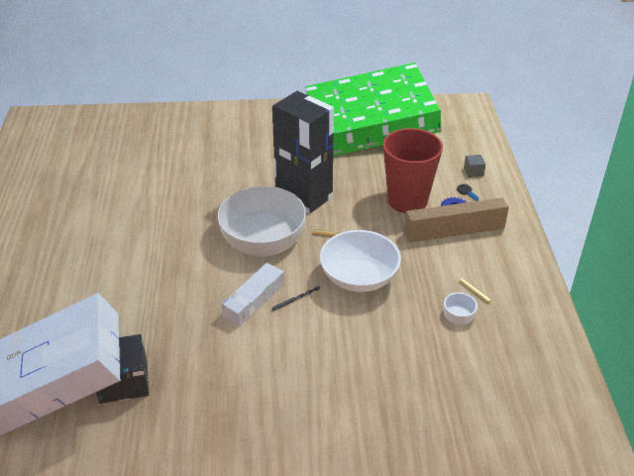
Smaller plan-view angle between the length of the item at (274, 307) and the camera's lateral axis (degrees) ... 33
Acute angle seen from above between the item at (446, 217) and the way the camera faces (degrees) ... 78
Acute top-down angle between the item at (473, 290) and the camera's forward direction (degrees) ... 39
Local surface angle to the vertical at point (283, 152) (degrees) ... 0
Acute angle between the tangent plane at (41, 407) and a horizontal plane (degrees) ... 90
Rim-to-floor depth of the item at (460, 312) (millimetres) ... 14
